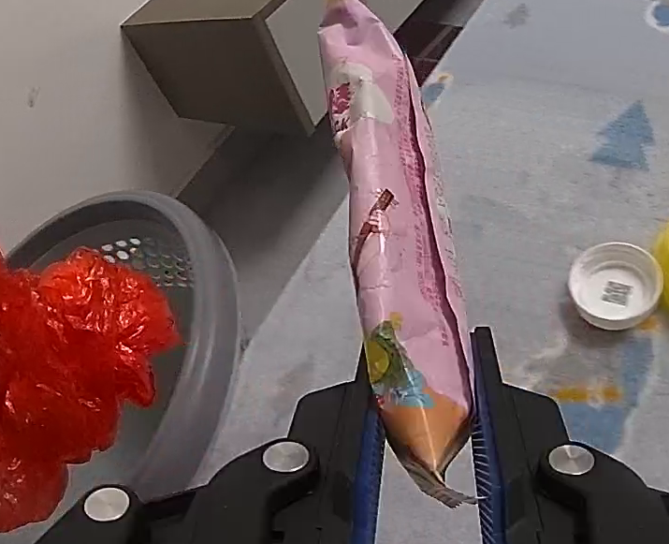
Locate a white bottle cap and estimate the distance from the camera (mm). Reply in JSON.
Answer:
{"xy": [614, 284], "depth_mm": 231}

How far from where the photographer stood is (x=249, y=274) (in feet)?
3.128

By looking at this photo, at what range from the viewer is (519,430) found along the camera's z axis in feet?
0.283

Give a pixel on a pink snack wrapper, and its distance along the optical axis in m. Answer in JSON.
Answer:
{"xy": [394, 223], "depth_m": 0.108}

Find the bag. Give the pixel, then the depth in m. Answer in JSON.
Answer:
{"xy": [1, 364], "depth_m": 0.142}

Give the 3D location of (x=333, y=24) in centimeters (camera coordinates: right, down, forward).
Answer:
(-0.2, -6.4, 14.1)

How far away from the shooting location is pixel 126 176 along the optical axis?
0.921 meters

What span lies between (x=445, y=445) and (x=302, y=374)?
0.604ft

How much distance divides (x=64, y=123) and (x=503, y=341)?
790 mm

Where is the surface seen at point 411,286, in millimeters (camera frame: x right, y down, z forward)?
(14, 3, 102)

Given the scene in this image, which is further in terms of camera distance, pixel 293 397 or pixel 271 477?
pixel 293 397

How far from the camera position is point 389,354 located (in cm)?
9.5

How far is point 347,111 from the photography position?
0.410 feet

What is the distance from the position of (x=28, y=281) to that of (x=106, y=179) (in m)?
0.806

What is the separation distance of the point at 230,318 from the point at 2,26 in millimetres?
680

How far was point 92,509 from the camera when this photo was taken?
0.071 m

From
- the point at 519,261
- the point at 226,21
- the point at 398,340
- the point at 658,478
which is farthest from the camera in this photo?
the point at 226,21

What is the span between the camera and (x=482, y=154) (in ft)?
1.004

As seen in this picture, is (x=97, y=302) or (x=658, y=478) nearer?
(x=97, y=302)

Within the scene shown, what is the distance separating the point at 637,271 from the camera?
229mm
